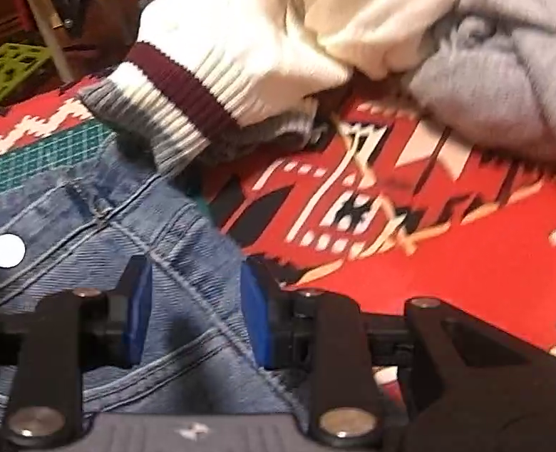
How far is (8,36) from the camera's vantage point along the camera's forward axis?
1.513 meters

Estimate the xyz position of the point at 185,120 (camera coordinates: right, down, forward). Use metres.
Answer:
(-0.037, -0.043, 0.210)

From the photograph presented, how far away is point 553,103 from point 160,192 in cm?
16.8

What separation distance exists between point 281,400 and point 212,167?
126 millimetres

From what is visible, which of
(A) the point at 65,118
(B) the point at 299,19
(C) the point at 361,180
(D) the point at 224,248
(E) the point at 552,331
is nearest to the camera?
(E) the point at 552,331

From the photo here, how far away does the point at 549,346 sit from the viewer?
0.163 meters

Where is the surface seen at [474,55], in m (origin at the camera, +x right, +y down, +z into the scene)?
(0.083, -0.066, 0.200)

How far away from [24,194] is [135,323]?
0.187 meters

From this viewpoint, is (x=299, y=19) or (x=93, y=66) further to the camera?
(x=93, y=66)

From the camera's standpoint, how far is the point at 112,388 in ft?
0.573

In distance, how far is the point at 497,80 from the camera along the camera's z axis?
7.66 inches

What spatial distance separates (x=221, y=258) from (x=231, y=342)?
3.6cm

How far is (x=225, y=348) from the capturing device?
177mm

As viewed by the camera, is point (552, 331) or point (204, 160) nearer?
point (552, 331)

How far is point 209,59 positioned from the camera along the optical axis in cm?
20.8

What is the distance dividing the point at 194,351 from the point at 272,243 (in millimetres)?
59

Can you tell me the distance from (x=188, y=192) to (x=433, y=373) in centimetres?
17.6

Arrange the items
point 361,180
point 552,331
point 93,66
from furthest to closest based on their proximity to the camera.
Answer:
point 93,66 > point 361,180 > point 552,331

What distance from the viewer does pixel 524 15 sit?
183 millimetres

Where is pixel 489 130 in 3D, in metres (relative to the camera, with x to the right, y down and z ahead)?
(0.090, -0.036, 0.208)

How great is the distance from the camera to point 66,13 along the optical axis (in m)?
1.456

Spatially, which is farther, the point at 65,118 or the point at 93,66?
the point at 93,66

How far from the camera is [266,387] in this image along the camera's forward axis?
166 mm
